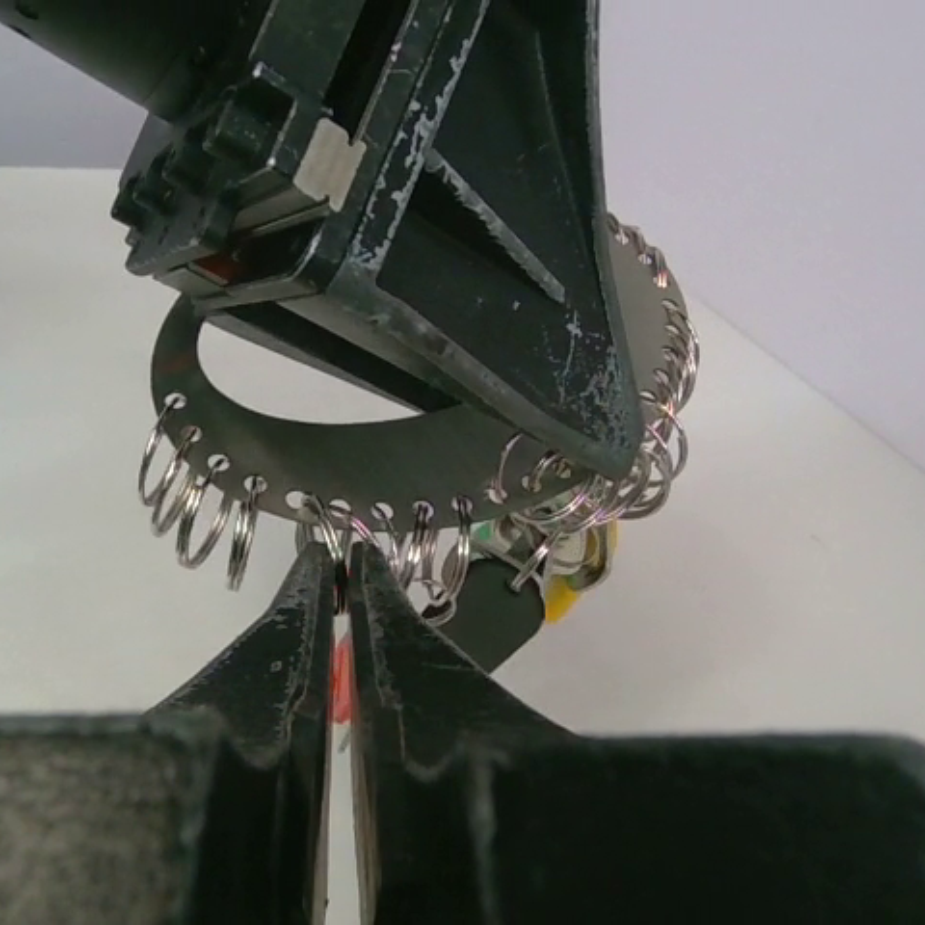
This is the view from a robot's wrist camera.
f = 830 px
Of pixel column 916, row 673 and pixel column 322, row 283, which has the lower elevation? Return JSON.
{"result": "pixel column 916, row 673"}
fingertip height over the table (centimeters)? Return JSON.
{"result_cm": 15.8}
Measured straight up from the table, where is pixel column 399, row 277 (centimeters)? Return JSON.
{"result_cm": 21.0}
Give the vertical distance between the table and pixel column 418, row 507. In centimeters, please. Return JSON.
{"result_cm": 16.4}
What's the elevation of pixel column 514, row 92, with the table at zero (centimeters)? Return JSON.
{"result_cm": 23.1}
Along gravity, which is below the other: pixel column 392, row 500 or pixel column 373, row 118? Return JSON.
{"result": "pixel column 392, row 500"}
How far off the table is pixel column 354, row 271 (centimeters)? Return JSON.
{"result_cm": 21.5}
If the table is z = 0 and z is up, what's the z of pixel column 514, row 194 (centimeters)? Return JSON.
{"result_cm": 21.9}
